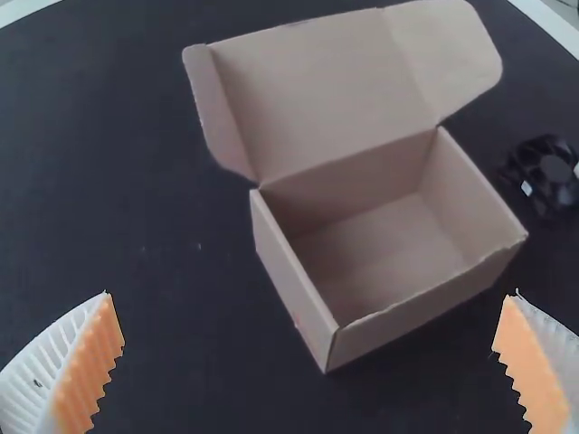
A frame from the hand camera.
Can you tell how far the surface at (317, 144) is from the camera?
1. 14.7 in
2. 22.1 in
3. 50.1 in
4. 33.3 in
1
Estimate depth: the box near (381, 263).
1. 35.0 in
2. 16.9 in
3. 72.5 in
2
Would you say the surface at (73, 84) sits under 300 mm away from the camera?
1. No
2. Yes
1
